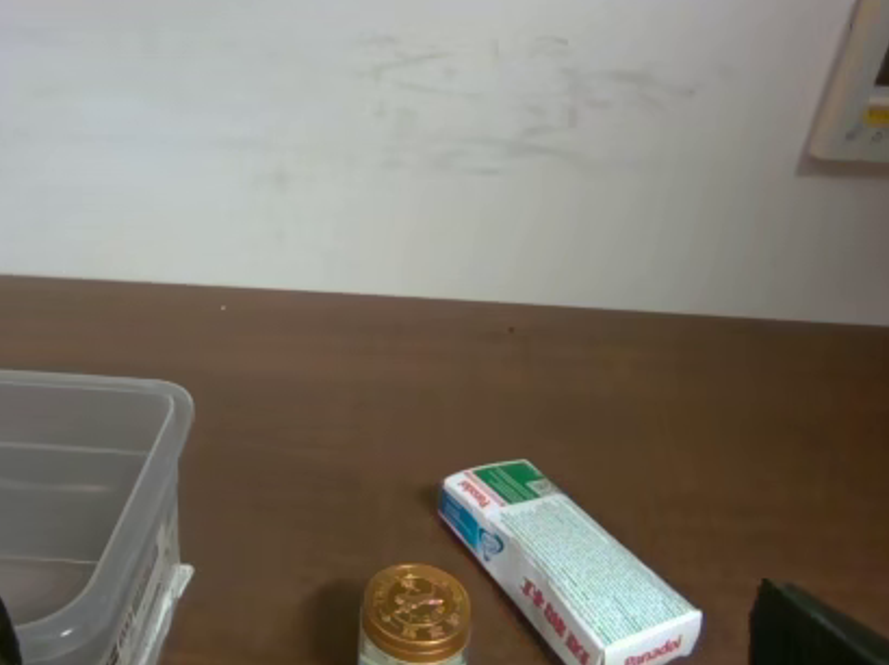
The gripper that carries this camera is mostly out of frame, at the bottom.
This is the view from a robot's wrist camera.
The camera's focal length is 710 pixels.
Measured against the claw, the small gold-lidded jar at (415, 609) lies right.
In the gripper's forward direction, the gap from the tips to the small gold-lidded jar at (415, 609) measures 12 centimeters.
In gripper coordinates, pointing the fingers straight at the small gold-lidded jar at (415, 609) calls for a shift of 2 centimeters to the right and 11 centimeters down.
